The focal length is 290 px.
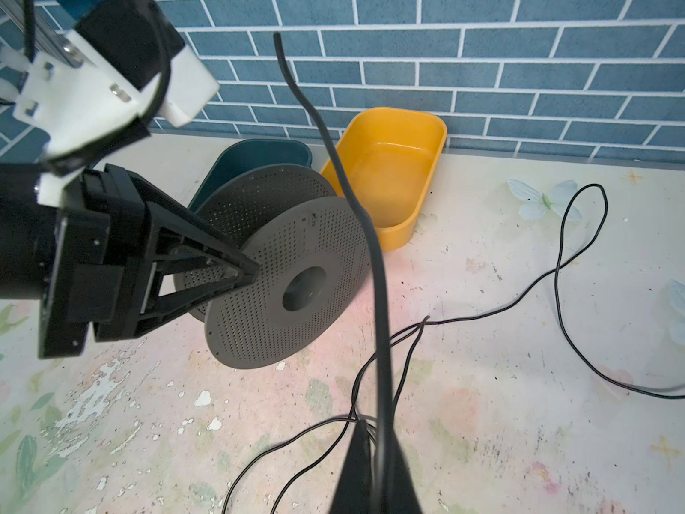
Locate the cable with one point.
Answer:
(375, 275)

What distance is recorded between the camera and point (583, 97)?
0.416m

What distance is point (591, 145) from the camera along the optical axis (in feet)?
1.521

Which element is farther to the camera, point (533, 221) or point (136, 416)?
point (533, 221)

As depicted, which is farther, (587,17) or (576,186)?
(576,186)

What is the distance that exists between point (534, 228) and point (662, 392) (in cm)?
22.8

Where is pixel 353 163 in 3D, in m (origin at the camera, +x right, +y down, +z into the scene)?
(0.024, -0.155, 0.529)

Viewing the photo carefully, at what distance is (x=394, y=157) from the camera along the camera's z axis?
0.533m

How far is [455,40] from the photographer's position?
0.417m

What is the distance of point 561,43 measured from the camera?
0.377m

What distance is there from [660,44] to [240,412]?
68.2 cm

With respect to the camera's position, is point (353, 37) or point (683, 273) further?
point (353, 37)

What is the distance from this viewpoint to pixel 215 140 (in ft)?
2.186

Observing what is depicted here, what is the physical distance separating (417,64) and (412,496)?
52.9 cm

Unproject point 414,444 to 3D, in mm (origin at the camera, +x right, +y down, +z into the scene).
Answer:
(79, 191, 300)

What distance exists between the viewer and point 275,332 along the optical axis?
11.62 inches

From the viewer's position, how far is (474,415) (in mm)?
302

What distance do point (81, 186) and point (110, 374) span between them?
38.3cm
